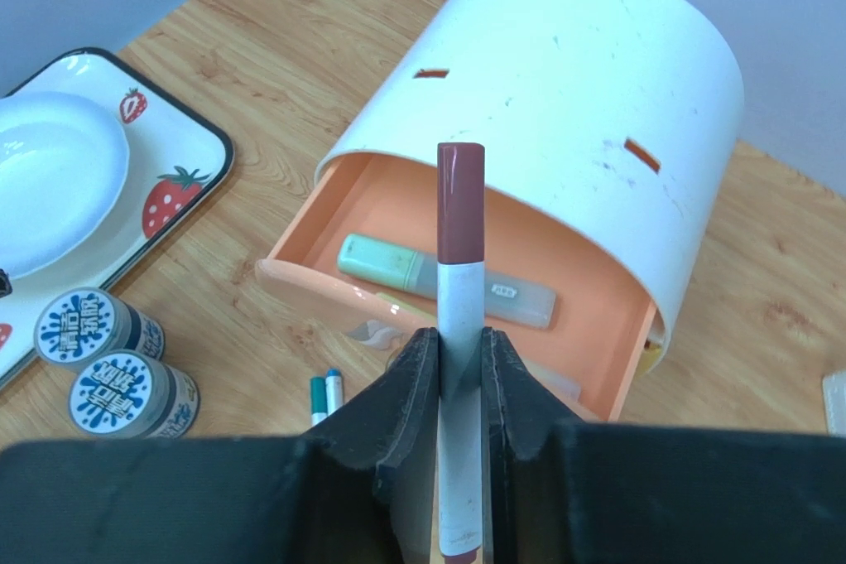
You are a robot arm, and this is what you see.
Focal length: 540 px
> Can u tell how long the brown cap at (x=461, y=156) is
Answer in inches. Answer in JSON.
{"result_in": 1.2}
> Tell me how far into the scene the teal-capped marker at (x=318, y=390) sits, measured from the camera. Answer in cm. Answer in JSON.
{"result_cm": 44.6}
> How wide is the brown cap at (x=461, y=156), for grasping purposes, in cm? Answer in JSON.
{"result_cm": 1.2}
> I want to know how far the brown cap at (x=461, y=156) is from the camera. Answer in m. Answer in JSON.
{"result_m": 0.139}
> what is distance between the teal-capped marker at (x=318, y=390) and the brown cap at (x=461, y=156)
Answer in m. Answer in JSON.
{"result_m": 0.351}
